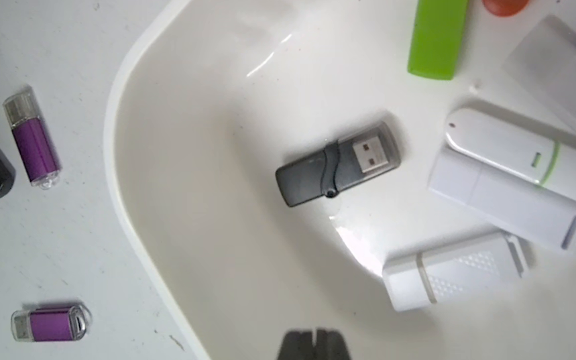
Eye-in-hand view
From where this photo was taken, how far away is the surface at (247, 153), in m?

Approx. 0.215 meters.

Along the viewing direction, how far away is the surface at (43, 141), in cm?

Approx. 25.6 centimeters.

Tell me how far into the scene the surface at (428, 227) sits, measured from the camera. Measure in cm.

Approx. 19.3 centimeters.

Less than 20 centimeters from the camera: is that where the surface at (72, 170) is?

No.

